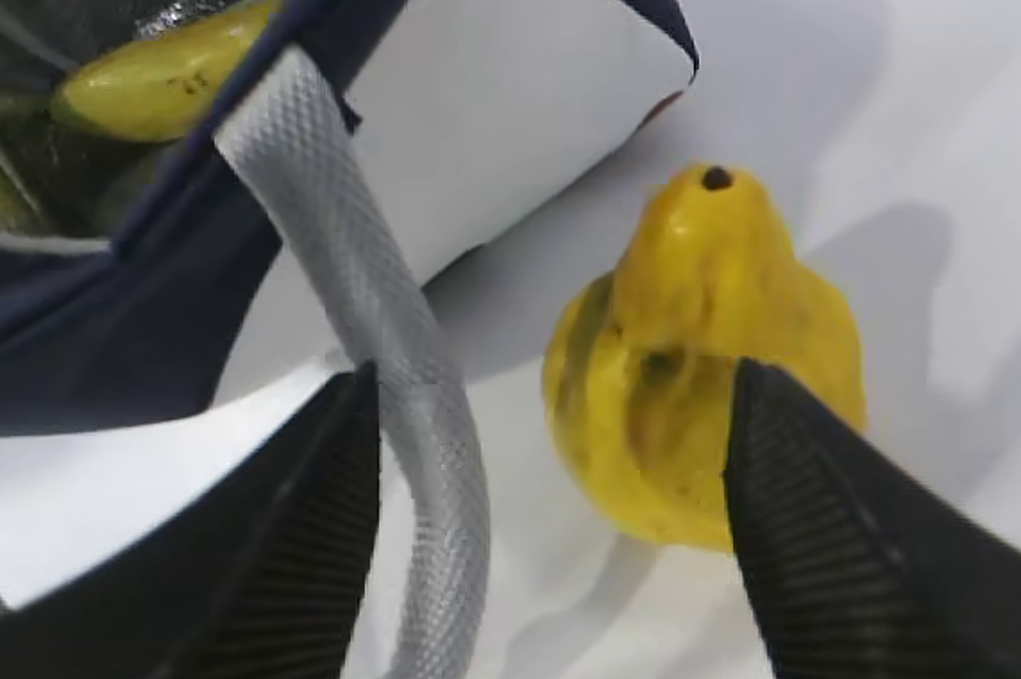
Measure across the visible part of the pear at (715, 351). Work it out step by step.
Real size ≈ 6.8 cm
Opposite edges: (576, 479), (808, 267)
Size in pixels = √((808 - 576)² + (479 - 267)²) = 314 px
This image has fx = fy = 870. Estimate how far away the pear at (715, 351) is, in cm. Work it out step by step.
Distance from the camera = focal length · real size / size in pixels = 870 · 6.8 / 314 = 18.8 cm
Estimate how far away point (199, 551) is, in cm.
7.5
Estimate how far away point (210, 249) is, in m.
0.160
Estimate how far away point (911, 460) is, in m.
0.209
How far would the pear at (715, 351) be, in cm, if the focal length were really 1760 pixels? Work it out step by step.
Distance from the camera = focal length · real size / size in pixels = 1760 · 6.8 / 314 = 38.1 cm
